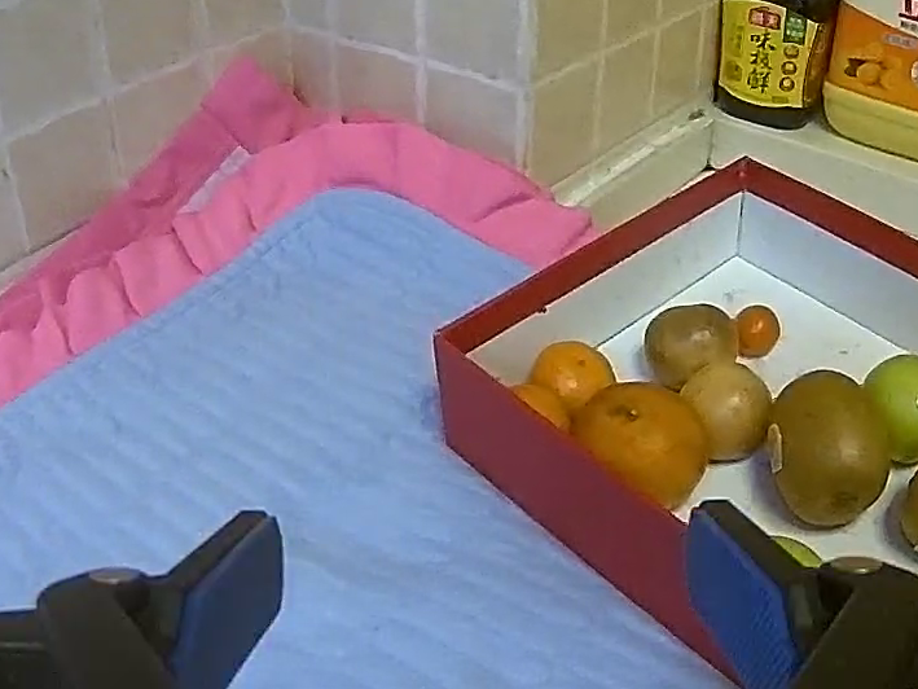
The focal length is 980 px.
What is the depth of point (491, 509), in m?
0.414
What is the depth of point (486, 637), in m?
0.358
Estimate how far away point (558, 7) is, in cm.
53.1
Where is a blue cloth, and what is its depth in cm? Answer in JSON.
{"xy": [442, 645], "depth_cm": 35.4}
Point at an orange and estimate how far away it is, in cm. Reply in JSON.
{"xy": [636, 429], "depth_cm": 39.1}
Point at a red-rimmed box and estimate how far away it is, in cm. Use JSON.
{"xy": [859, 289], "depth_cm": 49.5}
